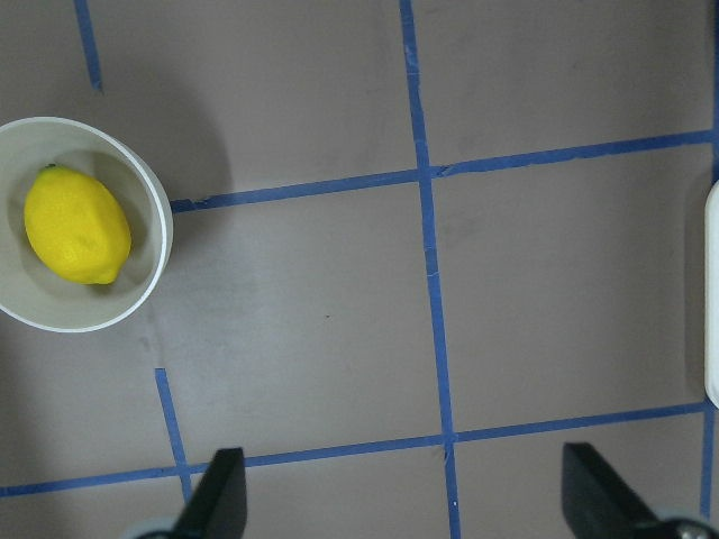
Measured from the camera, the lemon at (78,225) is 37.2 cm away.
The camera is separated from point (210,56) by 40.0 cm.
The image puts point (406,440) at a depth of 47.6 cm.
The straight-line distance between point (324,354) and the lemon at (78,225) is 21.7 cm.
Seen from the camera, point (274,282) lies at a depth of 44.1 cm.
